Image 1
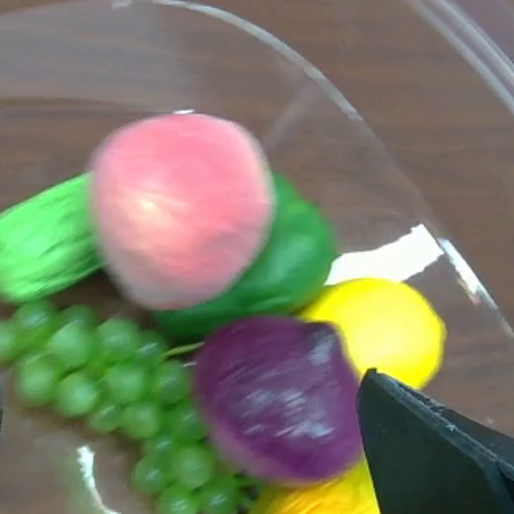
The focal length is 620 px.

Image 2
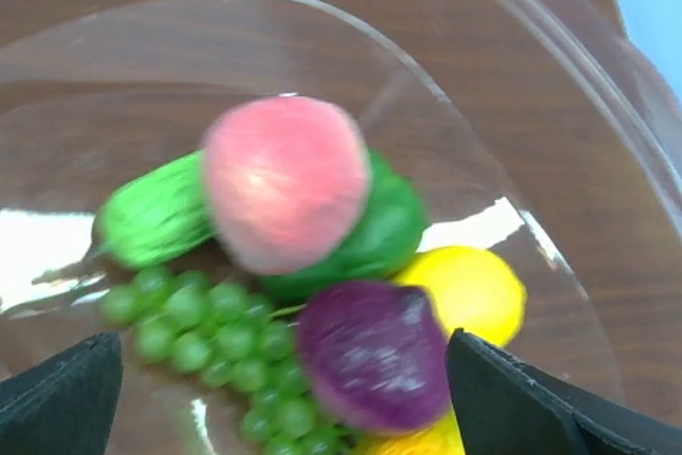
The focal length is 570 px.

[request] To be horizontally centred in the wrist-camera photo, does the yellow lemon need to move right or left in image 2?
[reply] left
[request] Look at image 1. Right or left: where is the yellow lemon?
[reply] right
